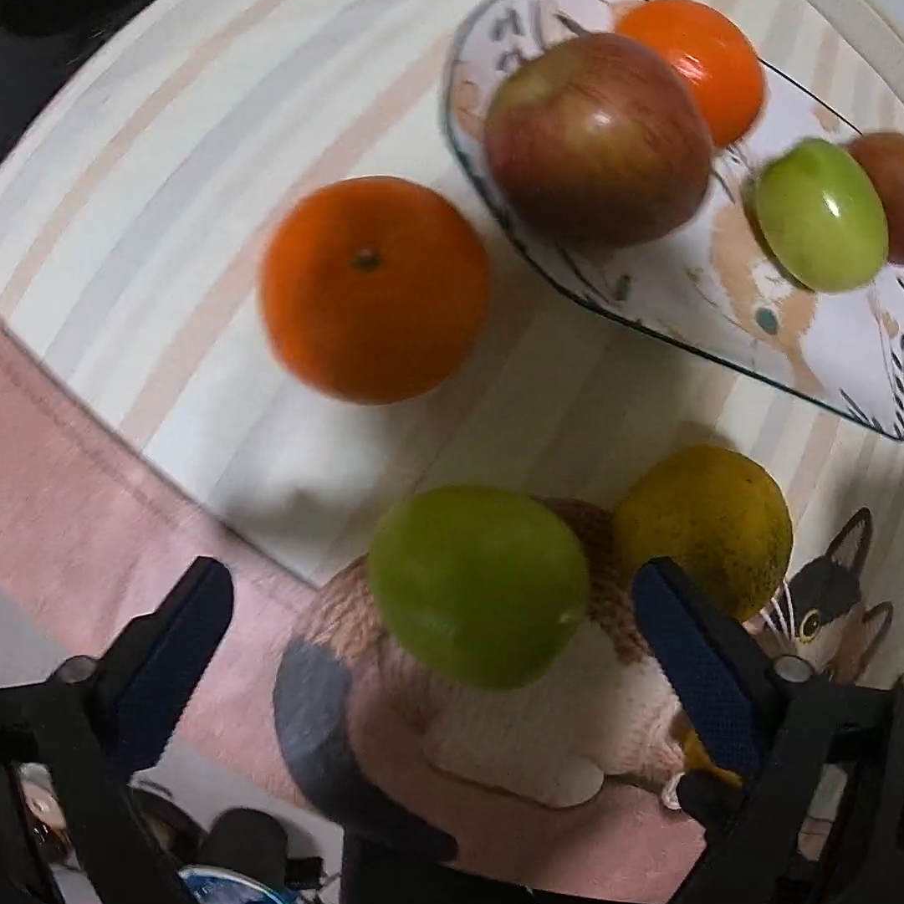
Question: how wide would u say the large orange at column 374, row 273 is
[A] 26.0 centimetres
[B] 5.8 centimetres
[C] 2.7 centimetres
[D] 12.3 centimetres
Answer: [B] 5.8 centimetres

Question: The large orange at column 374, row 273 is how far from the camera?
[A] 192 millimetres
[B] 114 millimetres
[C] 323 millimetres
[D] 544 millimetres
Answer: [B] 114 millimetres

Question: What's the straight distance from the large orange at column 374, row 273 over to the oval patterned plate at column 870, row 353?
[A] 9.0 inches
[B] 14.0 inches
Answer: [A] 9.0 inches

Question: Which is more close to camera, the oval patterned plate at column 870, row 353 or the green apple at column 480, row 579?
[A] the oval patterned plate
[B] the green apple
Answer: [B] the green apple

